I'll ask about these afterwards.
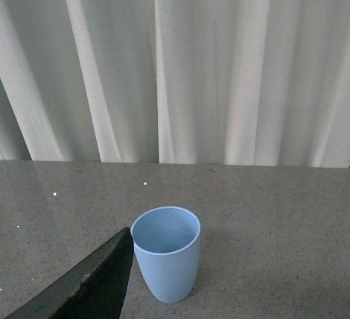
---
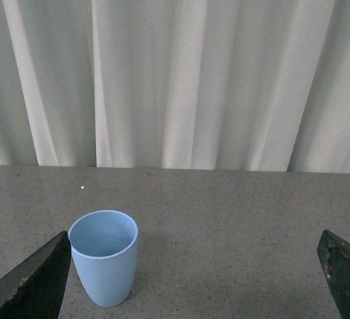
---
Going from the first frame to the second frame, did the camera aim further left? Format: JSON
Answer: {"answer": "no"}
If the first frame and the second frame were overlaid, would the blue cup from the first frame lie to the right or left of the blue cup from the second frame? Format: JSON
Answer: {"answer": "right"}
